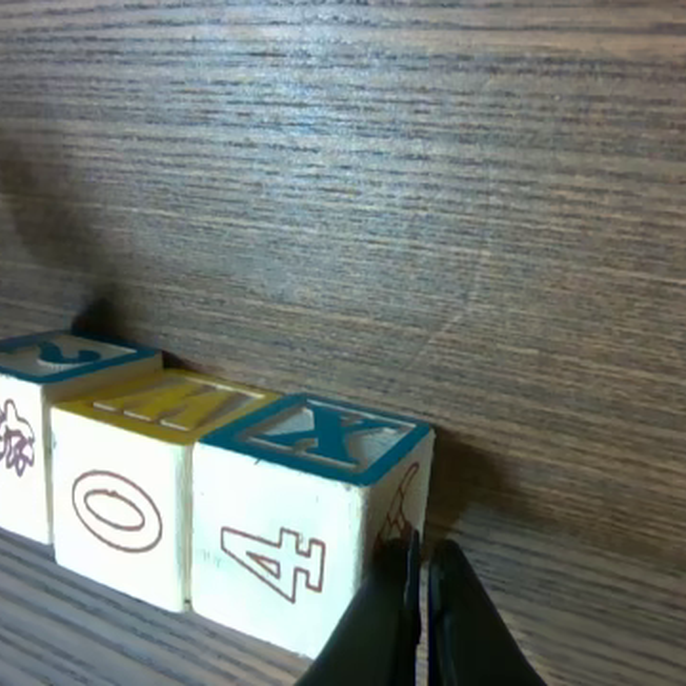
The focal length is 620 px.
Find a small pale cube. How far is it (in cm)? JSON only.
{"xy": [130, 427], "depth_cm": 9.6}
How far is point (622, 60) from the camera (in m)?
0.089
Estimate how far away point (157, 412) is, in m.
0.104
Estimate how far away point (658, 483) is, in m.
0.098
